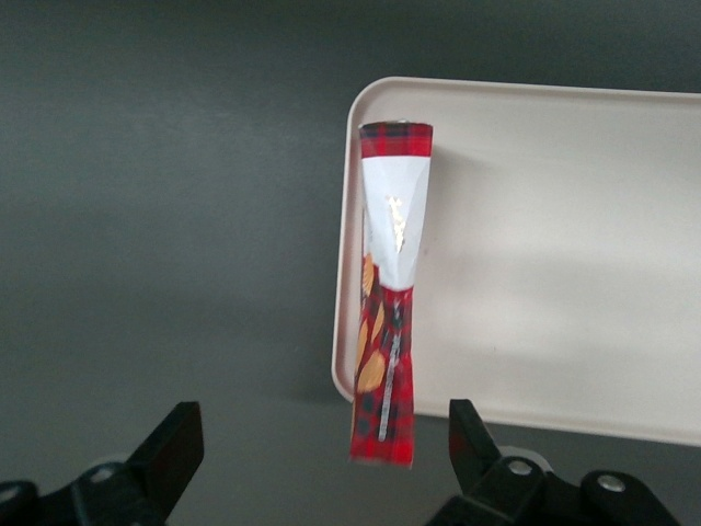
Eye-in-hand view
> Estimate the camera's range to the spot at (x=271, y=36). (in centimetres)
32.3 centimeters
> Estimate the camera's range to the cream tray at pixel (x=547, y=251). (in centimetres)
33.0 centimeters
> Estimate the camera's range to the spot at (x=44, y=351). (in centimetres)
39.7 centimeters
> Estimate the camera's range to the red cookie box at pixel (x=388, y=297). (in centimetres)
24.3 centimeters
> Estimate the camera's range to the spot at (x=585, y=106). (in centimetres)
30.8 centimeters
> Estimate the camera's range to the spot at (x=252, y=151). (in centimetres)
34.1 centimeters
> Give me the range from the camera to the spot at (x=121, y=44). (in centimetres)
33.5 centimeters
